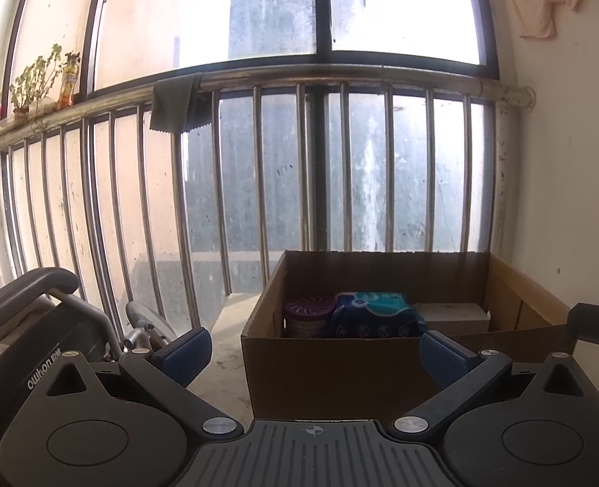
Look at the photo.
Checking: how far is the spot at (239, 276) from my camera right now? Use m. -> 1.113 metres
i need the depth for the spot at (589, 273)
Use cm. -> 58.5 centimetres
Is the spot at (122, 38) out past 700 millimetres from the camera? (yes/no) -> Yes
